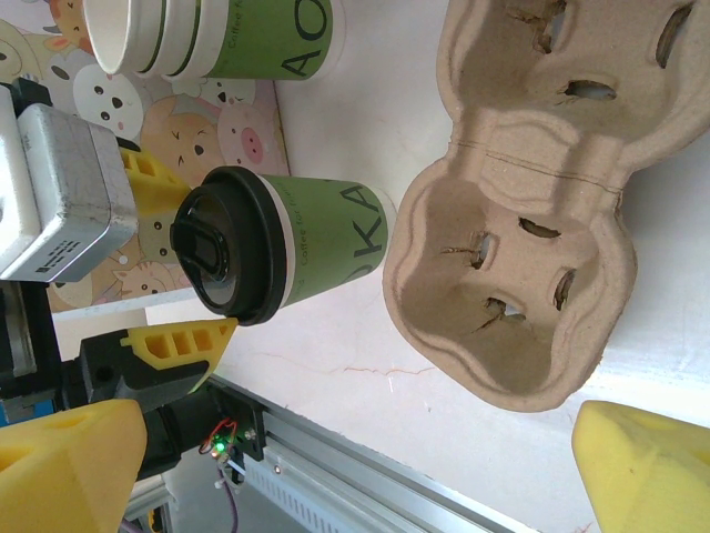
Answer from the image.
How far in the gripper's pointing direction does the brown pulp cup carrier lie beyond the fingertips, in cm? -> 13.8 cm.
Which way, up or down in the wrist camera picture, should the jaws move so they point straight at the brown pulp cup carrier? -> Up.
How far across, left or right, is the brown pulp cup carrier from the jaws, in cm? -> Right by 9.4 cm.
